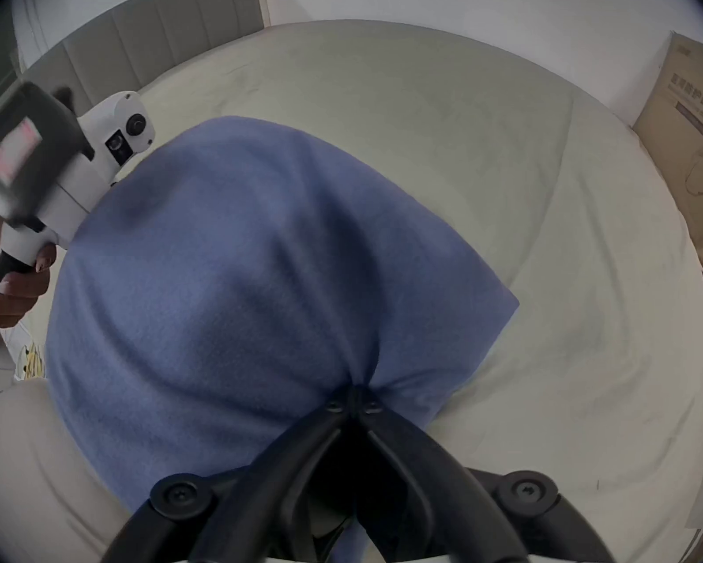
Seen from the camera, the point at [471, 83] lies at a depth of 238 mm.
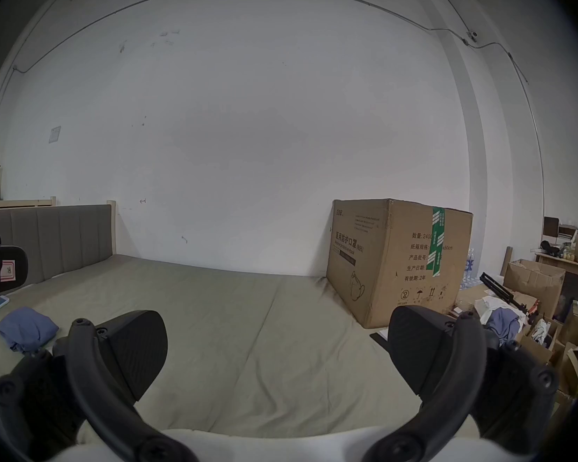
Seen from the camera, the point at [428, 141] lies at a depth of 1280 mm.
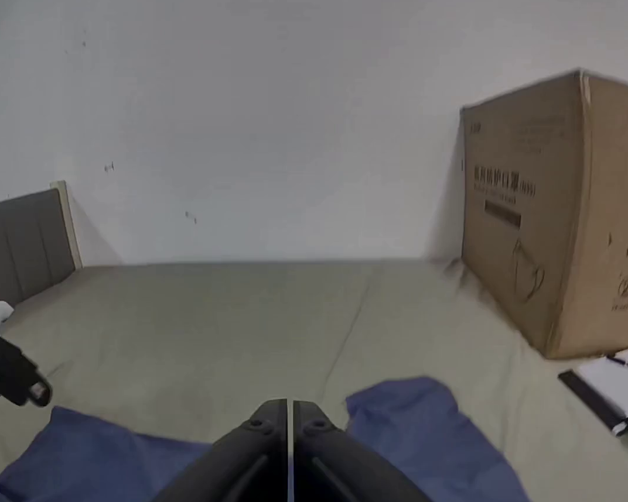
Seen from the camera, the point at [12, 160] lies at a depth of 1098 mm.
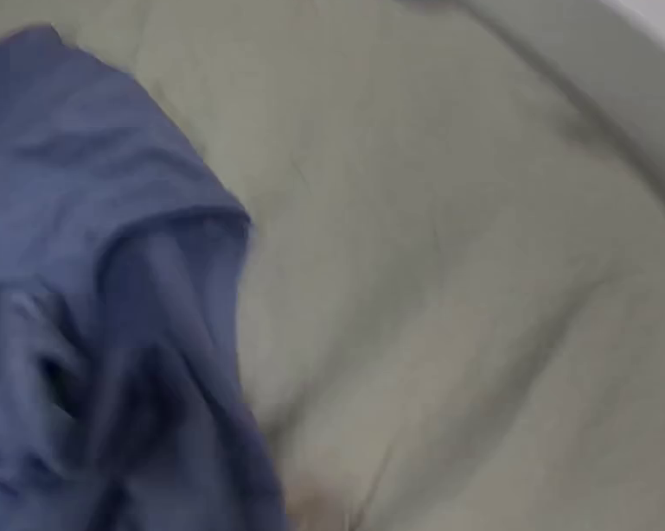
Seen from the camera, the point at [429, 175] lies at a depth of 231 mm.
